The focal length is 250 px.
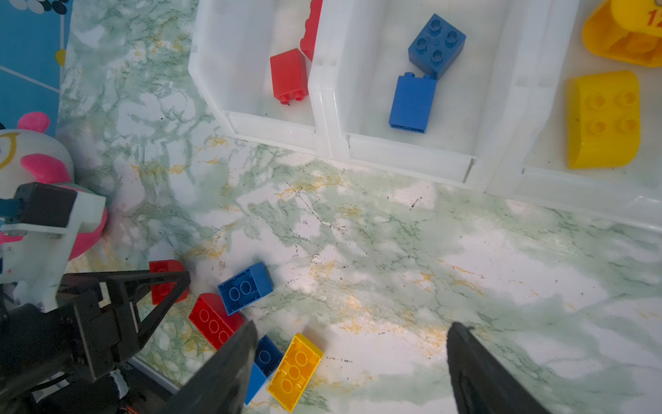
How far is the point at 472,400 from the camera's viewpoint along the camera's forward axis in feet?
0.253

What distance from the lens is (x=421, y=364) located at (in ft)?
0.740

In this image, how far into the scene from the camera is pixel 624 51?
0.153 m

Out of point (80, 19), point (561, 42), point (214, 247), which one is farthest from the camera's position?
point (80, 19)

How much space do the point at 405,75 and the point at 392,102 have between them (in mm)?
24

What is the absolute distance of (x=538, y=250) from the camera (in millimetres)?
188

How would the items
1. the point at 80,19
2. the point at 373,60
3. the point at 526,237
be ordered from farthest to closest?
1. the point at 80,19
2. the point at 373,60
3. the point at 526,237

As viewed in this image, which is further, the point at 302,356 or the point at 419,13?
the point at 302,356

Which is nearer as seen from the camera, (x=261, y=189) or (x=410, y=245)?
(x=410, y=245)

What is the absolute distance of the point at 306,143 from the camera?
21.7 centimetres

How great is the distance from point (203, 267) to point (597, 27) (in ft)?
1.375

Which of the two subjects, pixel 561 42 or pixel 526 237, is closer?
pixel 561 42

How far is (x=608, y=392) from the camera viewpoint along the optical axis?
17.5 centimetres

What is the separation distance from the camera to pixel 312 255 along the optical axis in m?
0.261

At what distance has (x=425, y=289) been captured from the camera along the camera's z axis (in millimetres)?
221

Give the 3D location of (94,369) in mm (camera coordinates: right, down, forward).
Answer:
(-184, 118, 215)

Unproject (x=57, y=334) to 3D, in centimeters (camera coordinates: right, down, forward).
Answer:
(-21.1, 9.1, 21.4)

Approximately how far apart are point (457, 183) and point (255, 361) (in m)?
0.248

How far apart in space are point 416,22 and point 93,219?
1.084 feet

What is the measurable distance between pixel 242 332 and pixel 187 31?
36.2 centimetres

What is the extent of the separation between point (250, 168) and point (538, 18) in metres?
0.263

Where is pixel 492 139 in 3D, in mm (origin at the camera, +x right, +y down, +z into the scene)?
(96, -38, 140)

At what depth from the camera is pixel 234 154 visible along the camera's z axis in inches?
11.54
